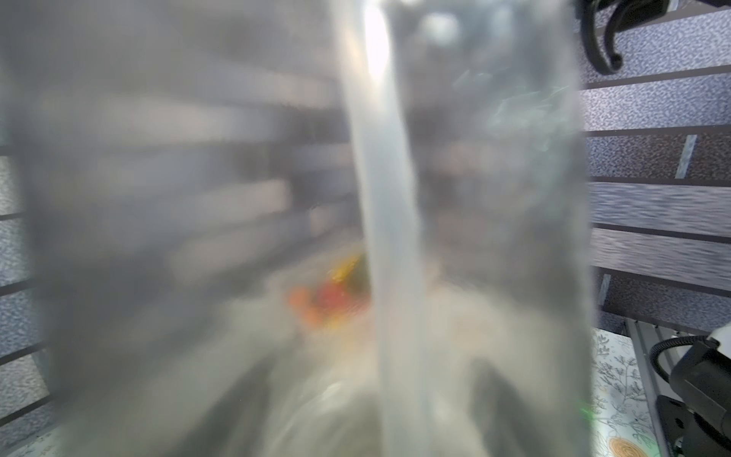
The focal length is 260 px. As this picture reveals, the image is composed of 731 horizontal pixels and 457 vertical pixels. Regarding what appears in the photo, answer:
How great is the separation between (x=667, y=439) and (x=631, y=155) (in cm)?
43.7

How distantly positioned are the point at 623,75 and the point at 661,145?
13.9 centimetres

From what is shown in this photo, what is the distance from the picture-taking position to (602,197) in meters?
0.534

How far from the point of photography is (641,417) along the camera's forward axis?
36.2cm

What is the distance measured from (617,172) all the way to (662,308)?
0.910ft

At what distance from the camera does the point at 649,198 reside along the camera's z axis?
0.495 meters

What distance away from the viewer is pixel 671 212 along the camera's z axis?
48.2 cm

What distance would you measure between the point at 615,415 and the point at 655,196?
0.383 m

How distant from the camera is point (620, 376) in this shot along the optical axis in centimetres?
42.5

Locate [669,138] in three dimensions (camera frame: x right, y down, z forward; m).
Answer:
(0.540, -0.151, 0.461)

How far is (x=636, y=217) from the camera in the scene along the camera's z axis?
51.1cm

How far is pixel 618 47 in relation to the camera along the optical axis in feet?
1.538

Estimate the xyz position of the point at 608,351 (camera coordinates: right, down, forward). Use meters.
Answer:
(0.442, 0.215, 0.474)

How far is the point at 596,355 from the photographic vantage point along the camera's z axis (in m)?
0.464

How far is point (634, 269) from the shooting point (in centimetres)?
53.1

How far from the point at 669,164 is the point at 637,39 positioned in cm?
21.8

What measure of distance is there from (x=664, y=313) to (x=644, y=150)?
31.4 cm

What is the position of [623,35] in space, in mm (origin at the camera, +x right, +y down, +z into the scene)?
(459, -325, 463)
